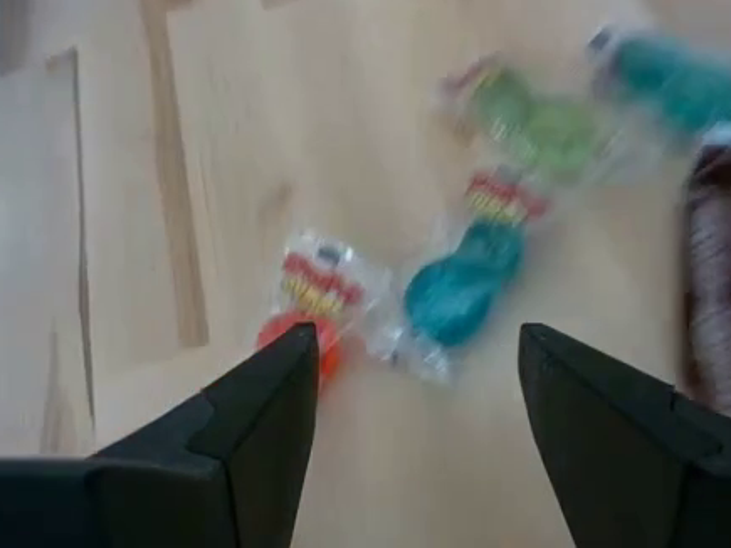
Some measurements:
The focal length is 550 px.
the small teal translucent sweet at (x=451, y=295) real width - 2 centimetres
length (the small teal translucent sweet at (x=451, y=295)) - 4 centimetres
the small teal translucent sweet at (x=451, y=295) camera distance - 16 centimetres
